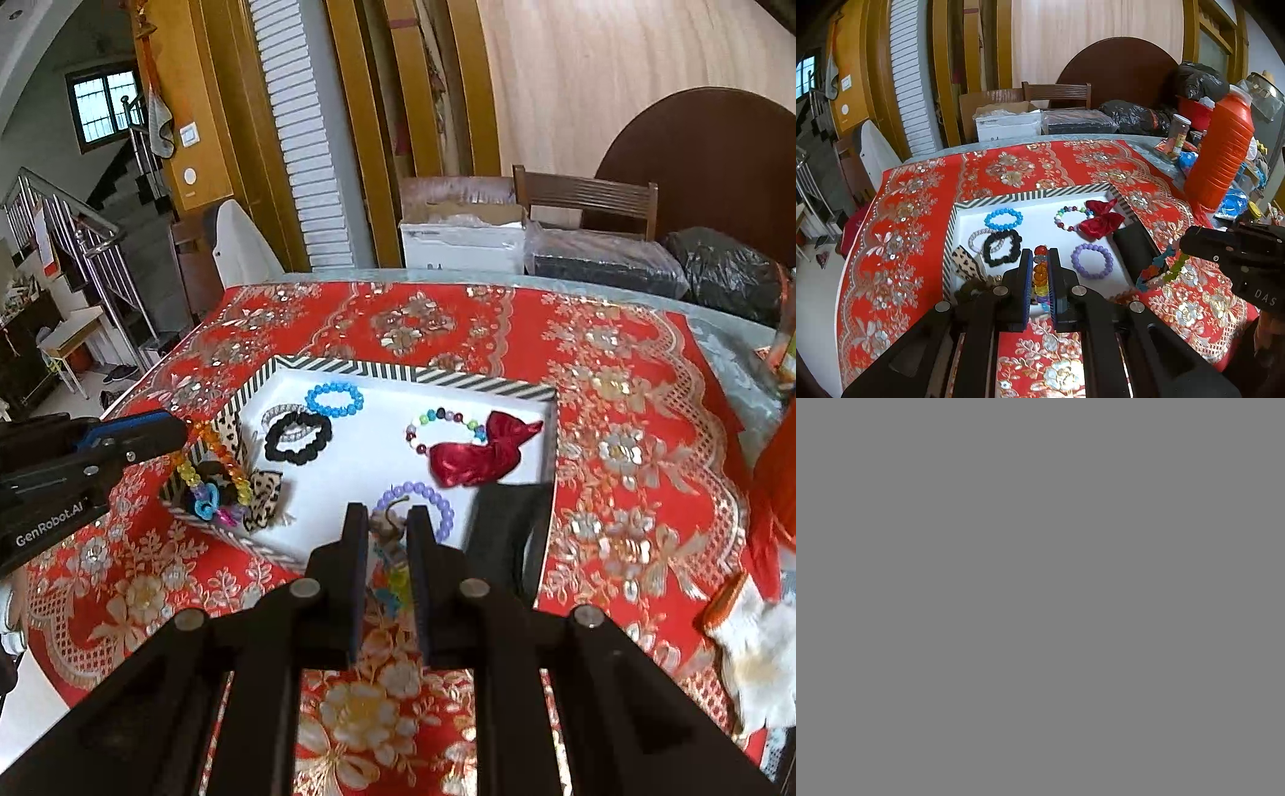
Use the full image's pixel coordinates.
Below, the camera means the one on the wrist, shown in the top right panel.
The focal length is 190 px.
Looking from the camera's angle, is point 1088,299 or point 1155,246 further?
point 1155,246

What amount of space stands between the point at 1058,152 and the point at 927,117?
873 millimetres

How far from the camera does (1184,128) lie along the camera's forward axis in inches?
18.24

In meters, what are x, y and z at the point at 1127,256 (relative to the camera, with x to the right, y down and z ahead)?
(0.140, 0.081, 0.271)

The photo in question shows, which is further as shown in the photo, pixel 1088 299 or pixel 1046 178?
pixel 1046 178

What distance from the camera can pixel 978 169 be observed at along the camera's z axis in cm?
49.2

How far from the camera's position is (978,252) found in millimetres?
295

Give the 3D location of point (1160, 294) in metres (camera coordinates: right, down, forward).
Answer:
(0.197, 0.145, 0.239)

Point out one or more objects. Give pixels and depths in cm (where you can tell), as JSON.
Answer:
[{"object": "purple bracelet", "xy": [1091, 259]}, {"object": "clear bracelet", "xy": [979, 239]}, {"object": "black box", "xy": [1135, 245], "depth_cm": 27.0}, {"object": "tall orange bottle", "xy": [1220, 153]}, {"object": "red bow", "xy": [1100, 219], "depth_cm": 33.6}, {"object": "multicolour bead bracelet", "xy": [1069, 218]}]

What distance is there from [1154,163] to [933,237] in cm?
69.4

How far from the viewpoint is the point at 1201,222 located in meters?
0.34

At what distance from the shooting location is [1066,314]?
7.0 centimetres

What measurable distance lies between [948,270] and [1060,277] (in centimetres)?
22.1

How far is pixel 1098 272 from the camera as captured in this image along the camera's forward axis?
10.86 inches

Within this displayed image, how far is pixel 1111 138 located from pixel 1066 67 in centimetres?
67.0

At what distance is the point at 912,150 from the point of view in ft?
3.23

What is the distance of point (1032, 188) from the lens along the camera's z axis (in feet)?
1.42

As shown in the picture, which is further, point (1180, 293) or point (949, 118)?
point (949, 118)
